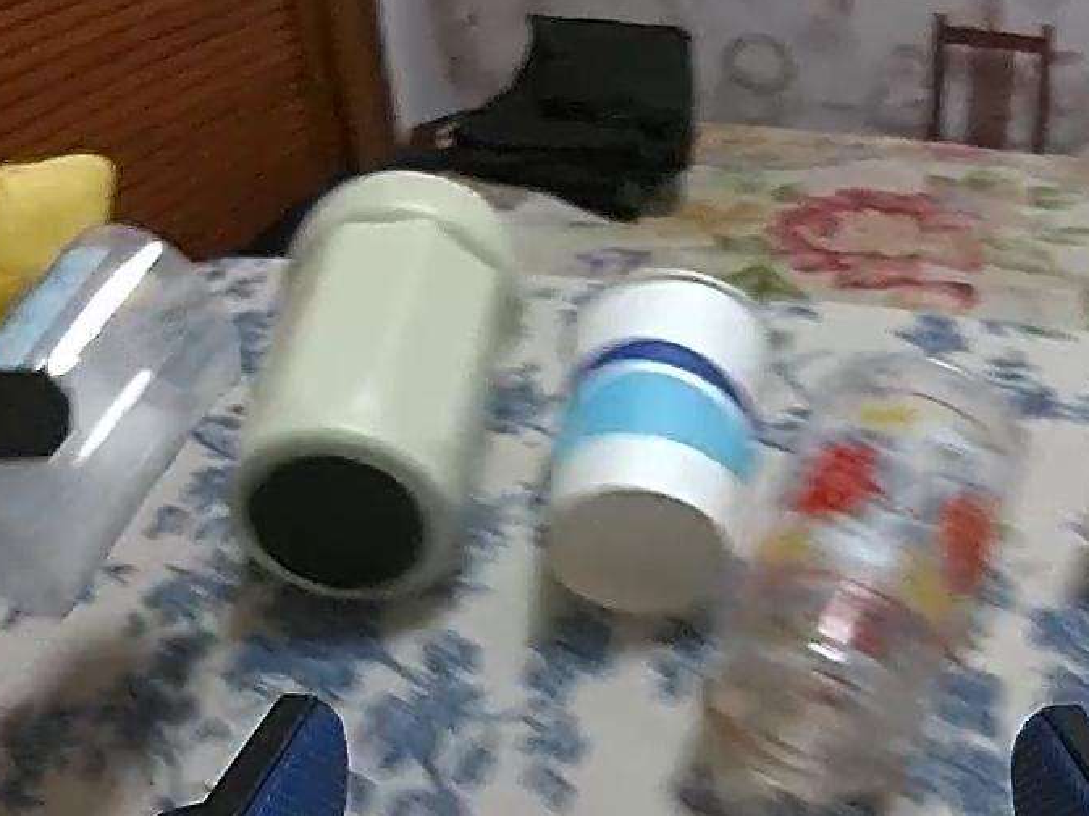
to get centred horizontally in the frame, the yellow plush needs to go right.
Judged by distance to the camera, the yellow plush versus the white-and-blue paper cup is farther.
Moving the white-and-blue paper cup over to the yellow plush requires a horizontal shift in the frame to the left.
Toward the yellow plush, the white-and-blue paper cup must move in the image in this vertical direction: up.
